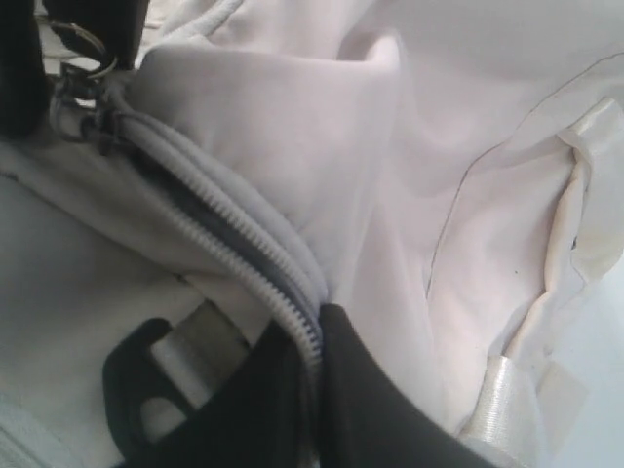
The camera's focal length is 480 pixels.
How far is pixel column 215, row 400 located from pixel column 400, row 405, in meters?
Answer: around 0.029 m
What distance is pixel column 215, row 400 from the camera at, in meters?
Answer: around 0.075 m
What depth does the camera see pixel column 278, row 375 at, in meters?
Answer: around 0.083 m
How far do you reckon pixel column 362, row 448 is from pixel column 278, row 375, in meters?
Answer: around 0.023 m
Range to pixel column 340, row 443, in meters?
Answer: around 0.065 m
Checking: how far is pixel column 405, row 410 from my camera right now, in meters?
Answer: around 0.075 m
